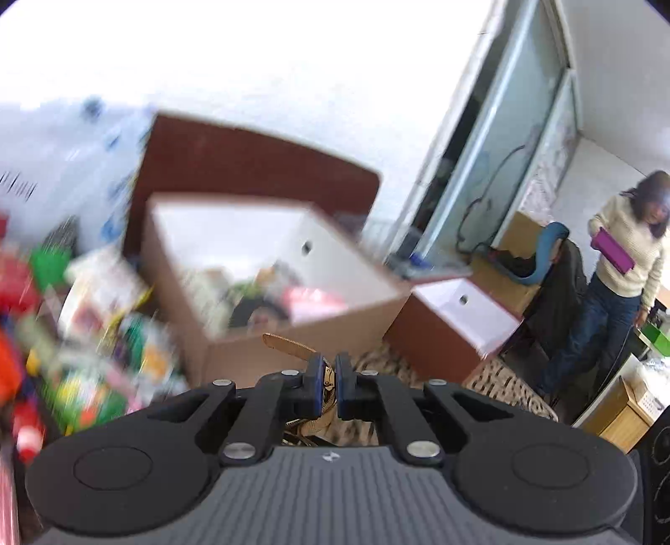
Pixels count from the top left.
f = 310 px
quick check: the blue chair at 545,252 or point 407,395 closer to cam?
point 407,395
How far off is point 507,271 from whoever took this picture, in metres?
around 1.130 m
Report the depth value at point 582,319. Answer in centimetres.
around 116.0 cm
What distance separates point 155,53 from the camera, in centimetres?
around 28.2 cm
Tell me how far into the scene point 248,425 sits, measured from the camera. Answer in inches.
around 2.7 in
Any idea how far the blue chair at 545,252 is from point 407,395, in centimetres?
around 123.6 cm
